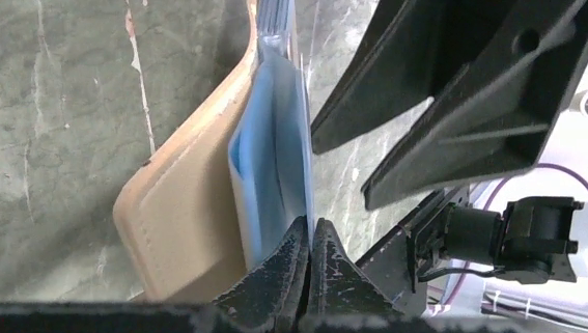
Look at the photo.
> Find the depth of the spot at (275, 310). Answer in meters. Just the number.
0.08
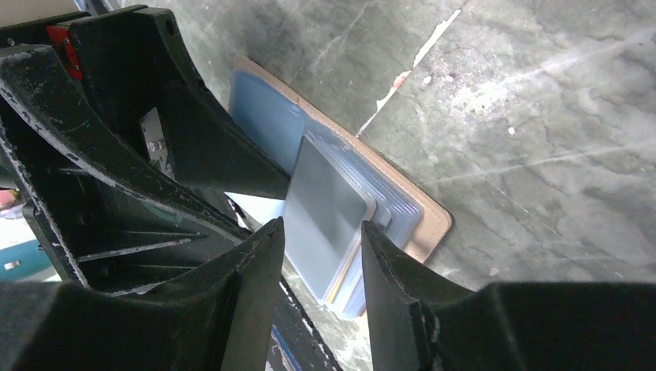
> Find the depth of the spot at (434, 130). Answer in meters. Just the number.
0.13
